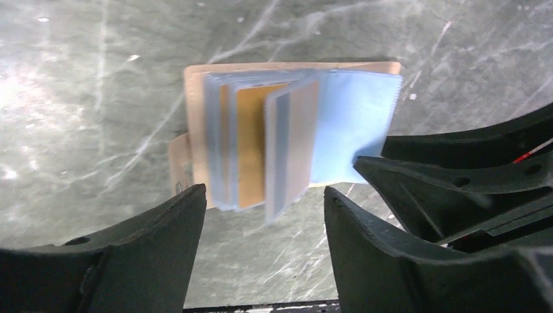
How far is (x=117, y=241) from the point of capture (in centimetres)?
7.4

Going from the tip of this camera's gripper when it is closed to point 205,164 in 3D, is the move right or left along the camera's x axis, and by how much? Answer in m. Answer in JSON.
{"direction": "left", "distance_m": 0.042}

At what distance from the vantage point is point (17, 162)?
0.151 meters

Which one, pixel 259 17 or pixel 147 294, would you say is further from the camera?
pixel 259 17

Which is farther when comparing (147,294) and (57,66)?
(57,66)

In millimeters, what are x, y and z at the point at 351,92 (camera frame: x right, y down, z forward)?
(53, -46, 196)

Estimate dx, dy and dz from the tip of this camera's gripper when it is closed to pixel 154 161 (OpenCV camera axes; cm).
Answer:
(-7.2, -1.5, 3.2)

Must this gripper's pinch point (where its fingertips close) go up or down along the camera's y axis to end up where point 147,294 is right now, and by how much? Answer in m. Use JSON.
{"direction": "down", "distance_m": 0.023}

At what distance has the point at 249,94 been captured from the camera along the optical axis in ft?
0.523

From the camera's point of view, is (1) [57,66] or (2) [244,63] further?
(2) [244,63]

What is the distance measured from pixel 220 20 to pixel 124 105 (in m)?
0.072

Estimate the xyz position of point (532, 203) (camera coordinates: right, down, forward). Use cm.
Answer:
(12.4, 2.2, 13.5)

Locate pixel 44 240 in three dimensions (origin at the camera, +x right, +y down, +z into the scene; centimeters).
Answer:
(-14.7, 5.3, 17.7)

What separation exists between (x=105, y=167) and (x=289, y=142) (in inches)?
4.52

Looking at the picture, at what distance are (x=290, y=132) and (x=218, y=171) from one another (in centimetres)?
5.7

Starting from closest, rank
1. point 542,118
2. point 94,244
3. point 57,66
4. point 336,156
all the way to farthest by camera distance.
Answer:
1. point 94,244
2. point 57,66
3. point 542,118
4. point 336,156

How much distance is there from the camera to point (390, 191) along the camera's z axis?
0.682ft

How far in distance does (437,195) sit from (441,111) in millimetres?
125

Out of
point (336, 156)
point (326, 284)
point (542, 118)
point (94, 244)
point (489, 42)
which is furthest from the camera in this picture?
point (326, 284)

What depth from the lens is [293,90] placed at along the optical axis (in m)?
0.171

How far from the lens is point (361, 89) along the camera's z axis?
19.7cm

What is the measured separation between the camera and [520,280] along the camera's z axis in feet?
0.113

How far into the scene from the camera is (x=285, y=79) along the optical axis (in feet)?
0.586

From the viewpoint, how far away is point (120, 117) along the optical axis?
0.160m

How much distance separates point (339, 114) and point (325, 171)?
0.162 ft

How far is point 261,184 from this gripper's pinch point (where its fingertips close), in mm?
42
